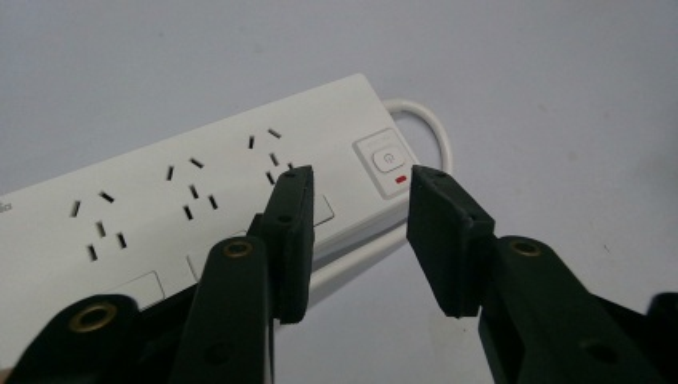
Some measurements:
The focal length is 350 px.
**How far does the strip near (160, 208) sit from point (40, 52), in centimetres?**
14.3 centimetres.

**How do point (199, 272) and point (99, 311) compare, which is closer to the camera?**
Point (99, 311).

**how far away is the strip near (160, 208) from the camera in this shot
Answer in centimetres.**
16.8 centimetres.

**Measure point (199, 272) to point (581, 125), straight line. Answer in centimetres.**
28.9 centimetres.

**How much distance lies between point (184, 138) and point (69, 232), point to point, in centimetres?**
6.8 centimetres.

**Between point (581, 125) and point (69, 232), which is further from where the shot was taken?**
Point (581, 125).

